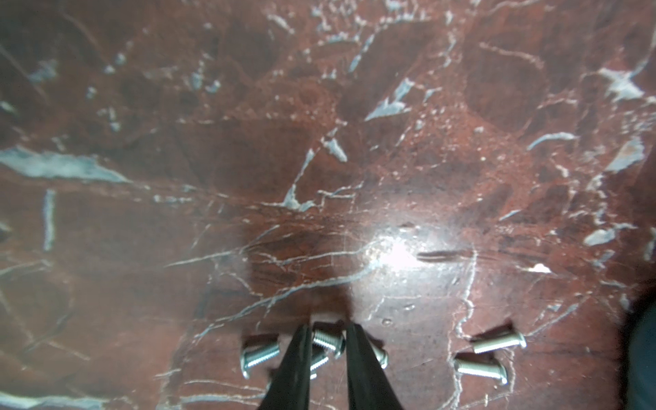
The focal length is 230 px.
**Would a move to the left bring the gripper in line with the small silvery screw at (x=513, y=339)? Write 1 for yes and 0 for no.**
0

**From the tips of the fingers, how far forward along the approach axis is the small silvery screw at (x=513, y=339)? [inches] Digits only.**
0.3

